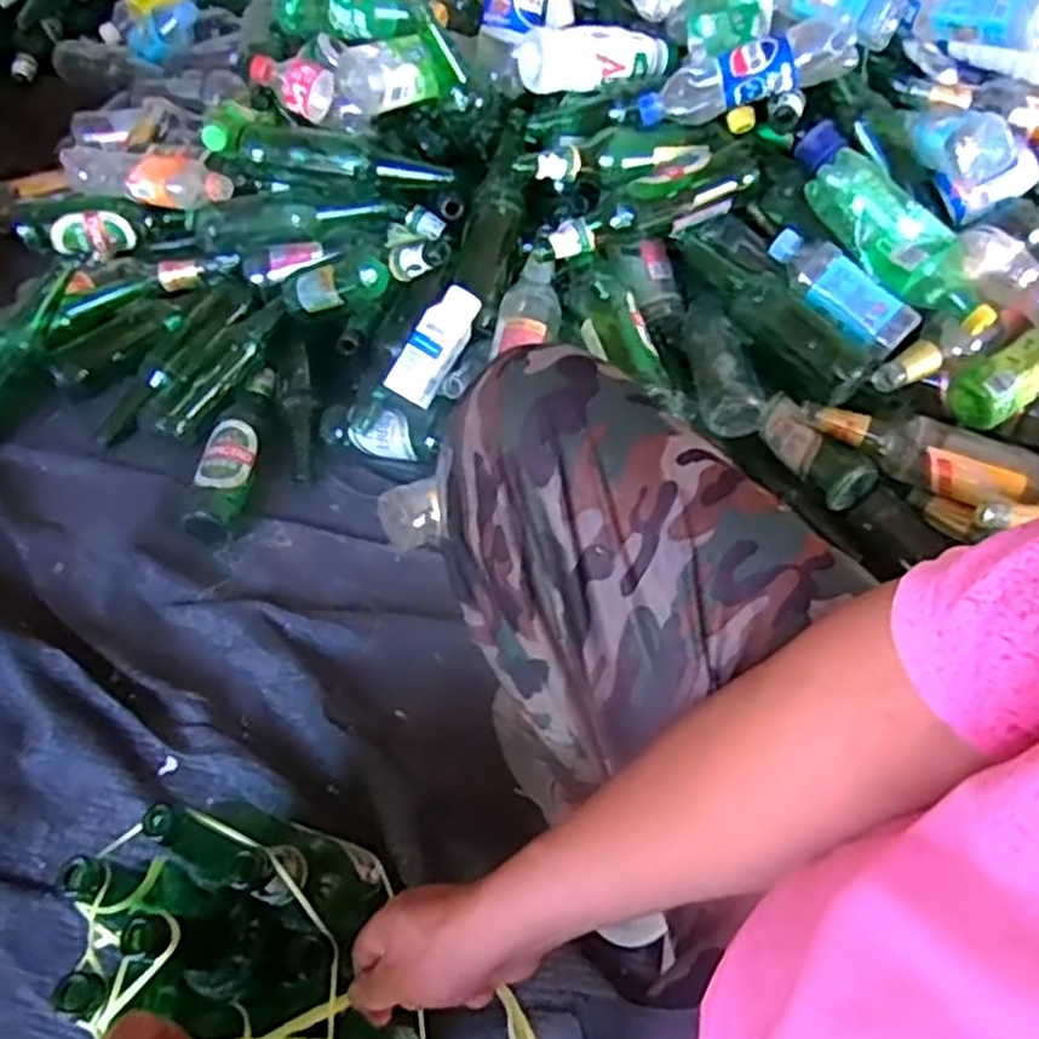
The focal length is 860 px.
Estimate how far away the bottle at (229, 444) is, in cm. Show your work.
Endpoints: (263, 366), (209, 544)
Physical size ≈ 21.9 cm
Size in pixels = √((263 - 209)² + (544 - 366)²) = 186 px
Depth = focal length · physical size / size in pixels = 860 · 21.9 / 186 = 101.3 cm
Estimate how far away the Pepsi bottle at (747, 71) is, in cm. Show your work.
Endpoints: (637, 112), (855, 38)
Physical size ≈ 25.0 cm
Size in pixels = √((855 - 637)² + (112 - 38)²) = 230 px
Depth = focal length · physical size / size in pixels = 860 · 25.0 / 230 = 93.5 cm
